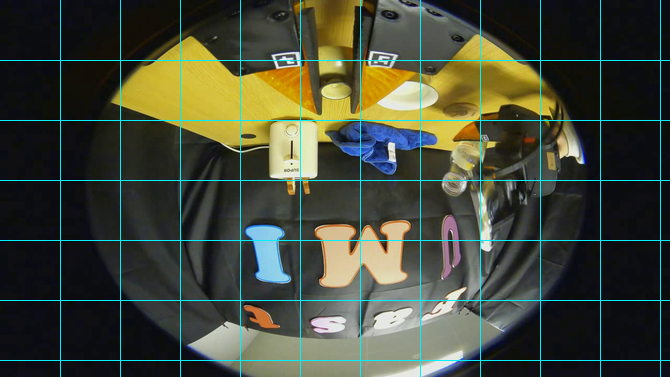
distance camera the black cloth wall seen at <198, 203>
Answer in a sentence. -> The photo places the black cloth wall seen at <198, 203> at a depth of 54 cm.
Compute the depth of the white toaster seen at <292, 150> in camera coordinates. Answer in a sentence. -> Looking through the camera, the white toaster seen at <292, 150> is about 39 cm away.
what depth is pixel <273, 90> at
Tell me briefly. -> The camera sees pixel <273, 90> at a depth of 25 cm.
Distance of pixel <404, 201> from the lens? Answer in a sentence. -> From the viewpoint of this photo, pixel <404, 201> is 65 cm away.
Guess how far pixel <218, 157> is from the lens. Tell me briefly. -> The camera is separated from pixel <218, 157> by 59 cm.
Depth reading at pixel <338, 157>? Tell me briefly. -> Pixel <338, 157> appears at a camera distance of 65 cm.
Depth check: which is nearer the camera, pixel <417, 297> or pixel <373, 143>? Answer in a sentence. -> Pixel <417, 297> and pixel <373, 143> differ in depth, and the closer of them is pixel <373, 143>.
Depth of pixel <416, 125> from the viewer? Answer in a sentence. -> In this image, the depth of pixel <416, 125> is roughly 44 cm.
